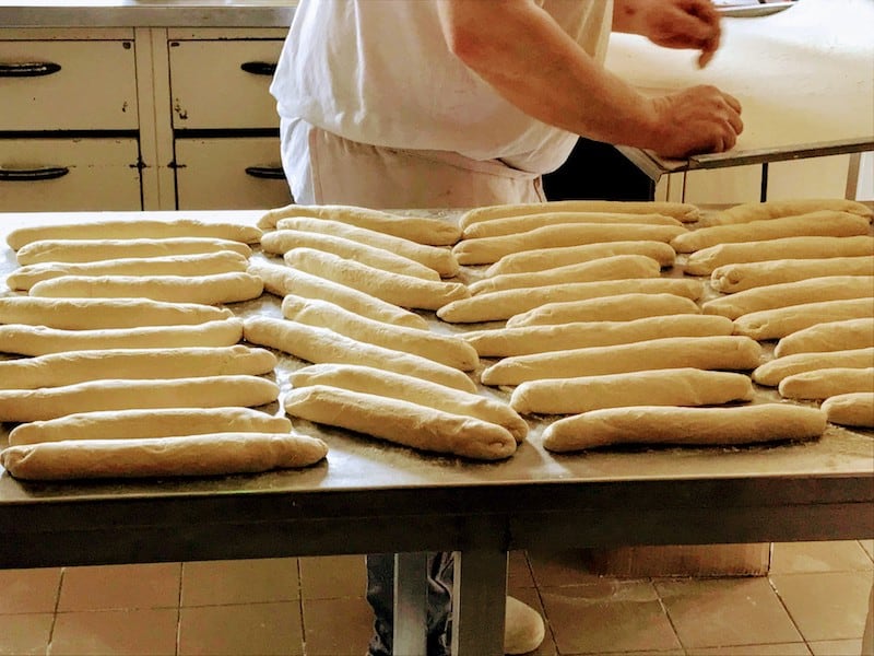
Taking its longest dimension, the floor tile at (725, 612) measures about 0.29 meters.
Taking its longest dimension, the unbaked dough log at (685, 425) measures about 0.40 meters.
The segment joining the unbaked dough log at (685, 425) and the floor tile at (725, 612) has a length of 1.34 meters.
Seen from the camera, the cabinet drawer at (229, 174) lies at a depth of 4.54 meters.
